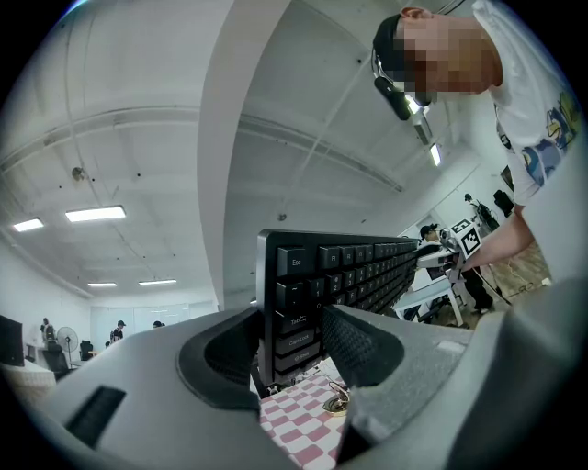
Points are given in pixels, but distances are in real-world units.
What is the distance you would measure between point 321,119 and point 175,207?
10.736ft

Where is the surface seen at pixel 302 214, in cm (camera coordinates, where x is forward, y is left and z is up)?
(383.1, -24.9, 59.9)

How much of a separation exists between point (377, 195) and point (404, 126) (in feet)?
8.252

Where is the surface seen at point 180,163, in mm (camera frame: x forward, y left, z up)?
(1800, 1899, 1212)

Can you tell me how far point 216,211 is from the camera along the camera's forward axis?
44.00 inches

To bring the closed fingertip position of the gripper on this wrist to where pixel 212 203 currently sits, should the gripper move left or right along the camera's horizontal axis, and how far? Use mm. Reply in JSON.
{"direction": "left", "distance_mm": 666}

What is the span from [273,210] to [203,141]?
107.80 inches

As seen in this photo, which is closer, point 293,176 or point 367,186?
point 293,176

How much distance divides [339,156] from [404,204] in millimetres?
4029

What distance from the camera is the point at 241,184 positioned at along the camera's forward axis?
247.0 cm

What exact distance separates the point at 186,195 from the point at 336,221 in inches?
173.97

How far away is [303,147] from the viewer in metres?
2.096

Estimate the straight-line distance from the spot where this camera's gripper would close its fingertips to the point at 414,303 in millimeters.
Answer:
2090

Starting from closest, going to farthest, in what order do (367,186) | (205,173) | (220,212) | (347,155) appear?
(205,173) → (220,212) → (347,155) → (367,186)

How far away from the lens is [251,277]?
5.704m

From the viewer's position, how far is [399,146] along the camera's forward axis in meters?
2.708

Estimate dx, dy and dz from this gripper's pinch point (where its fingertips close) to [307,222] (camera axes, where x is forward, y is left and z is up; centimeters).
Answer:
(410.7, -40.6, 45.8)

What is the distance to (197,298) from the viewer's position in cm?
453.1

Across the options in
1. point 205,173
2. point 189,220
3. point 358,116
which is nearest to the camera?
point 205,173

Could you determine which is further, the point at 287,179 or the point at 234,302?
the point at 234,302

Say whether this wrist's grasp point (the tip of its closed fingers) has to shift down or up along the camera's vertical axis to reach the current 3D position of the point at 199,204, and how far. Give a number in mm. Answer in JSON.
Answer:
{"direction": "up", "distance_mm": 304}

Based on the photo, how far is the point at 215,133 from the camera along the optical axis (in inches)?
23.81

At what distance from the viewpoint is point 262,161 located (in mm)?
2236

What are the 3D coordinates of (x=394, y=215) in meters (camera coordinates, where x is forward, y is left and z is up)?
(4.900, -4.087, 0.836)

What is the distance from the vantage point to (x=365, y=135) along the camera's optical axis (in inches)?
88.87

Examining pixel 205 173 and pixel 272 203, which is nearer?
pixel 205 173

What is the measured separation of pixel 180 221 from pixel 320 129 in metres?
3.551
